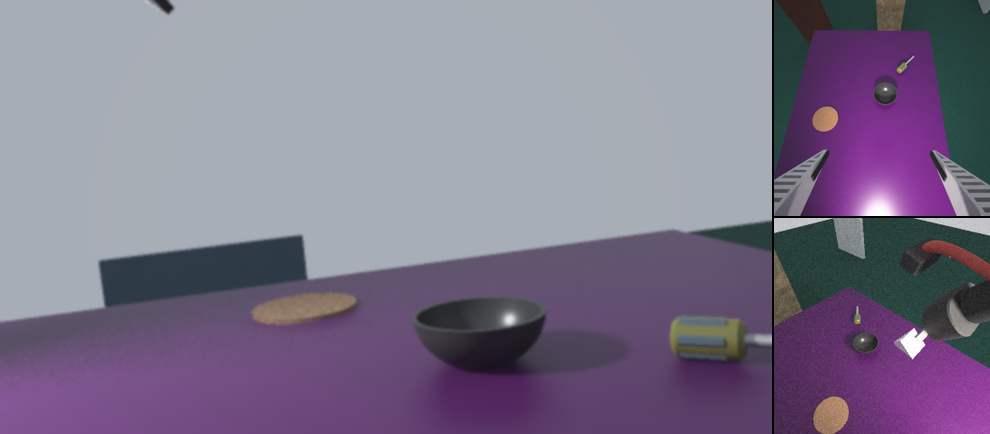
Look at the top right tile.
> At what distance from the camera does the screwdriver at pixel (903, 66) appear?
39.5 centimetres
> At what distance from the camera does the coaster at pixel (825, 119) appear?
35.8 centimetres
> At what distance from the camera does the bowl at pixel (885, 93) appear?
38.4 centimetres
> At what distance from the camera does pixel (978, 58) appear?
149.1 centimetres
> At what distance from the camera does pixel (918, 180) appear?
30.6 centimetres
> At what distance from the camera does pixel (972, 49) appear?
153.8 centimetres
